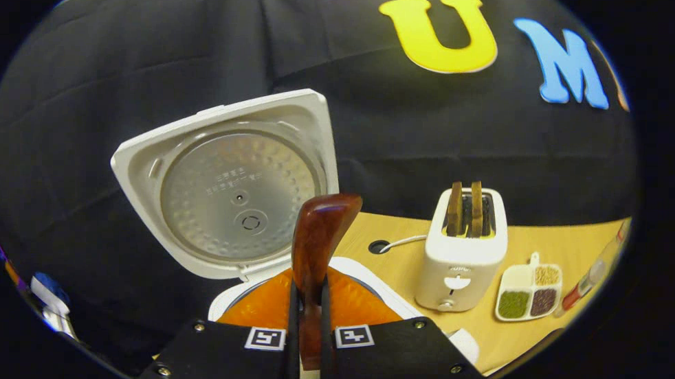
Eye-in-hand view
- the wooden table at <392, 234> → the brown wooden spoon at <320, 233> length: 50.6 cm
- the brown wooden spoon at <320, 233>/the white toaster at <460, 250> farther from lens: the white toaster
- distance camera to the wooden table at <392, 234>: 56.7 cm
- Euclidean the surface at <192, 152>–the white toaster at <460, 250>: 32.6 cm
